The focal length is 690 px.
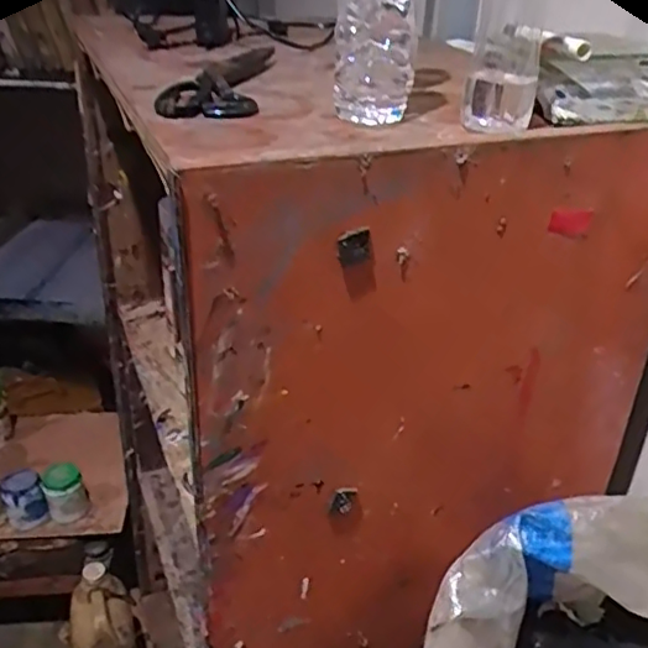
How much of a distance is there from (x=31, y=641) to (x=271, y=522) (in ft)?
4.906

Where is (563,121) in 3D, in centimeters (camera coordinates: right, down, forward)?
(20.7, -17.5, 59.9)

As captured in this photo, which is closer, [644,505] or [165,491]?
[644,505]

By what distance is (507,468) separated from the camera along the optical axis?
30.16 inches

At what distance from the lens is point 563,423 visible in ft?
2.506

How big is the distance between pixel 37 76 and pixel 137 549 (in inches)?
45.84

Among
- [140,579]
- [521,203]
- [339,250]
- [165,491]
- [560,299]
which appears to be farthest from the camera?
[140,579]

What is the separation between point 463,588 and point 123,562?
1.308m

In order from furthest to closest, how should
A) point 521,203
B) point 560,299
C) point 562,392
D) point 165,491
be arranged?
1. point 165,491
2. point 562,392
3. point 560,299
4. point 521,203

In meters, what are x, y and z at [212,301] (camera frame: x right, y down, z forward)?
(-0.084, -0.017, 0.520)

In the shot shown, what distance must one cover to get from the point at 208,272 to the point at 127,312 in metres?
0.926

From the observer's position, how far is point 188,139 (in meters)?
0.520

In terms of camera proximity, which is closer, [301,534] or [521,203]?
[521,203]

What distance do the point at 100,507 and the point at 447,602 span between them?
4.009 feet

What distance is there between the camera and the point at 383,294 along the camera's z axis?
0.579m

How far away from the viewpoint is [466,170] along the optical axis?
547 mm

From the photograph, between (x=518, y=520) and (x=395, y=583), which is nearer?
(x=518, y=520)

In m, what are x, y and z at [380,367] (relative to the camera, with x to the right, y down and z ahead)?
(0.050, 0.039, 0.620)

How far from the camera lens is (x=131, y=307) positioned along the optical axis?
1393 mm

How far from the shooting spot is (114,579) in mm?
1592

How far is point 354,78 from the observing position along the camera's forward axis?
1.906 feet

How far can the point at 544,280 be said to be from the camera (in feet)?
2.100
